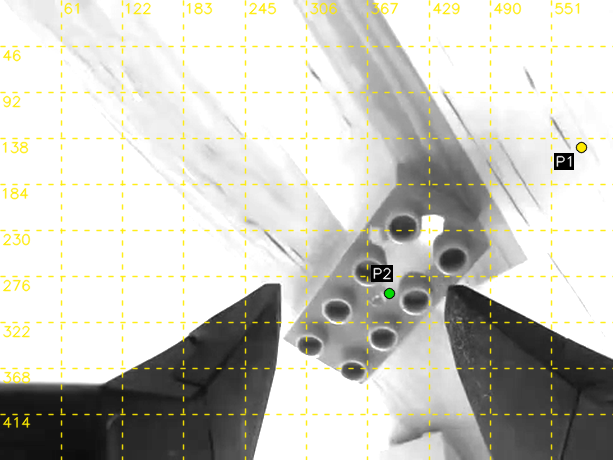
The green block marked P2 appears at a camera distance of 11.7 cm.
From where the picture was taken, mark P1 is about 11.3 cm away.
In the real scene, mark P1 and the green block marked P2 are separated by 7.0 cm, point to point.
